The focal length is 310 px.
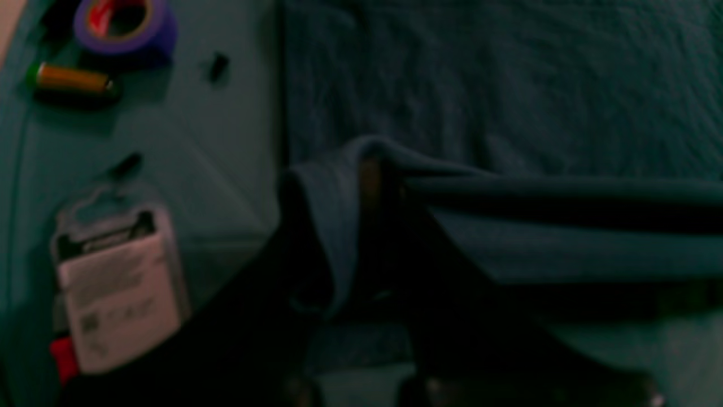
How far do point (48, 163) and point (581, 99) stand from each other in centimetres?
31.4

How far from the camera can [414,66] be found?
18.7 cm

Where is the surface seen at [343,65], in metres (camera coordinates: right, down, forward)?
(-0.014, -0.085, 0.185)

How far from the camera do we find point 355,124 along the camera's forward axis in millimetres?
178

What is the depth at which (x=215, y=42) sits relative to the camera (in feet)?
0.604

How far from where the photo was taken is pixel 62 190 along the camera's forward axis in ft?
0.537

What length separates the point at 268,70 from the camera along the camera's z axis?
18.3 cm

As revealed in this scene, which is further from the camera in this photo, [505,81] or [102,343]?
[505,81]

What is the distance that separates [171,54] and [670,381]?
13.10 inches

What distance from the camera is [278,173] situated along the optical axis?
6.78 inches

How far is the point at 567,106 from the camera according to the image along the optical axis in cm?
19.0

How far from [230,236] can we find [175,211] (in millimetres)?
33

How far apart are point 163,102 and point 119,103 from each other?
25mm

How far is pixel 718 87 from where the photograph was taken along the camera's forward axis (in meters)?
0.197

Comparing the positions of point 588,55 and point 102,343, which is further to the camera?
point 588,55

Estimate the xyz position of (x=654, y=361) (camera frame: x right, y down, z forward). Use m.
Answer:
(0.153, 0.082, 0.160)

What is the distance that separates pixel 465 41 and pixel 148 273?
0.220 meters

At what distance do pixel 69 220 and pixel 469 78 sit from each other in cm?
23.3

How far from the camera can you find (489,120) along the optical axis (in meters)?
0.185

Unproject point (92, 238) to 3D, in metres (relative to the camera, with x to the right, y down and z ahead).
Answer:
(-0.132, 0.015, 0.146)
